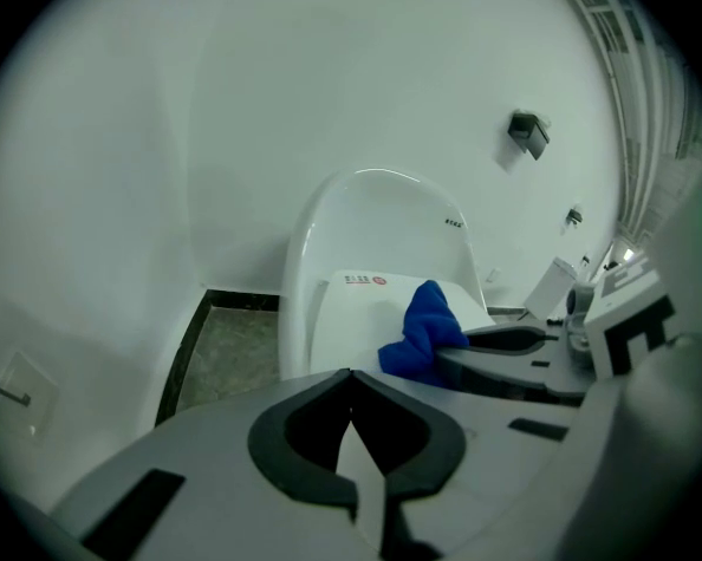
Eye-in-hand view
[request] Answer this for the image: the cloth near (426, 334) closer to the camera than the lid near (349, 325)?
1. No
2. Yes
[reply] 2
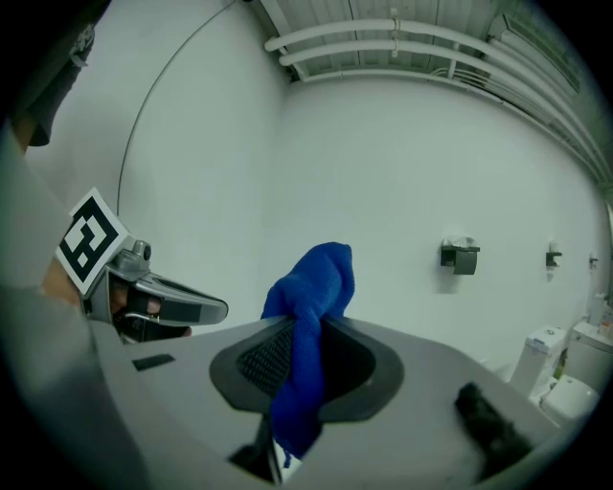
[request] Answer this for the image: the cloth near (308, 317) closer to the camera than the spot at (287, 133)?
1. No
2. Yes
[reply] 2
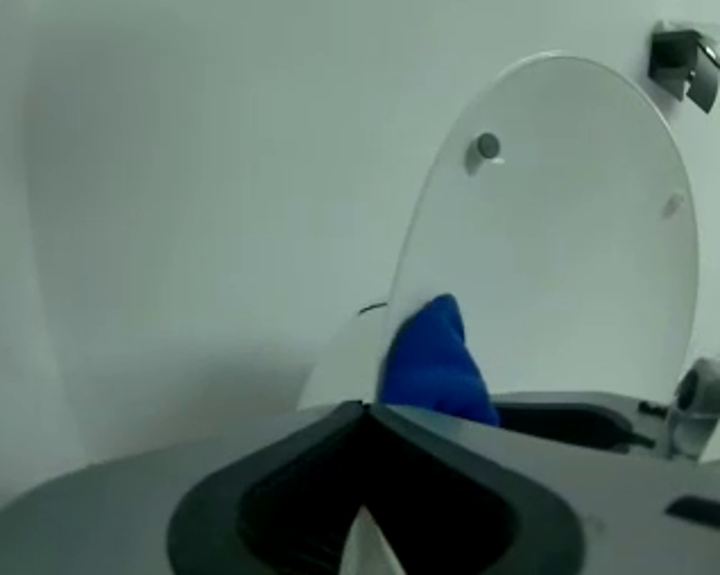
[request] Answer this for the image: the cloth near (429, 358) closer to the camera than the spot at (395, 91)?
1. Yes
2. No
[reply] 1
